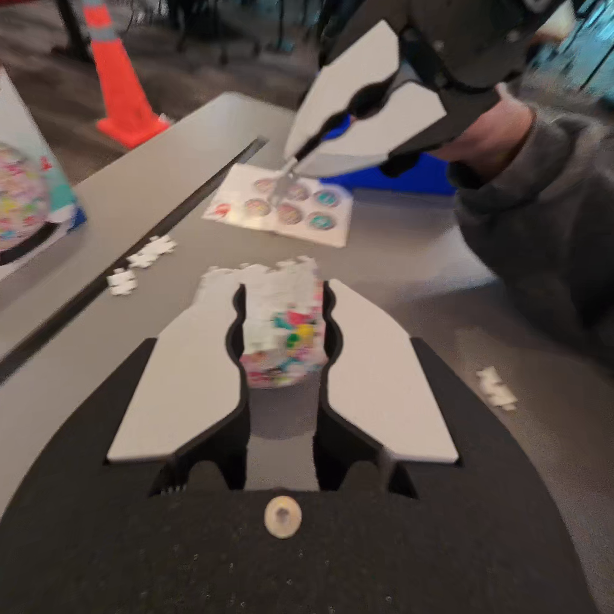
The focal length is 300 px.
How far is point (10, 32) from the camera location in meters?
2.248

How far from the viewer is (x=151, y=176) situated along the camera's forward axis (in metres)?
0.474

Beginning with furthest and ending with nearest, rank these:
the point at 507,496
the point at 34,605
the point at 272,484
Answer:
the point at 272,484, the point at 507,496, the point at 34,605

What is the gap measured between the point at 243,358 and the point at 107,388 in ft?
0.487

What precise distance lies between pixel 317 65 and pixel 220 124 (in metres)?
2.671

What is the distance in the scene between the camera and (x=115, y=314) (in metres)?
0.330

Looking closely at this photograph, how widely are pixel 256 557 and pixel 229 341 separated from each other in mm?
56

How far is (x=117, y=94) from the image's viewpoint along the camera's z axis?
1.490 meters

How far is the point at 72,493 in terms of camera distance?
0.053 metres

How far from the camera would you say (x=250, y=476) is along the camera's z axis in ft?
0.866

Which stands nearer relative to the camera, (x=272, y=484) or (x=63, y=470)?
(x=63, y=470)

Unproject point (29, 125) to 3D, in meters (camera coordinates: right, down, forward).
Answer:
(-0.293, -0.191, 0.297)

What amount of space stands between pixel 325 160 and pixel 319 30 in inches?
88.81

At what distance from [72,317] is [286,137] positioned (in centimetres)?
49.3

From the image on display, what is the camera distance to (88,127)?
5.446ft

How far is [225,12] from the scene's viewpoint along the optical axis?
3.142m

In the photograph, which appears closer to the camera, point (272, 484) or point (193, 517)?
point (193, 517)

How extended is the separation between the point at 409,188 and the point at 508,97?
12.16 inches

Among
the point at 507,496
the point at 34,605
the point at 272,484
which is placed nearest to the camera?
the point at 34,605

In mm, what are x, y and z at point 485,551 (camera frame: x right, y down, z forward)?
(26, 36, 47)

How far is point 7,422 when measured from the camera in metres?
0.256

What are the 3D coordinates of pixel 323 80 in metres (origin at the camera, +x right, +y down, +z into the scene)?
(0.008, -0.128, 0.172)

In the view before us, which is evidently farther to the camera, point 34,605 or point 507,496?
point 507,496
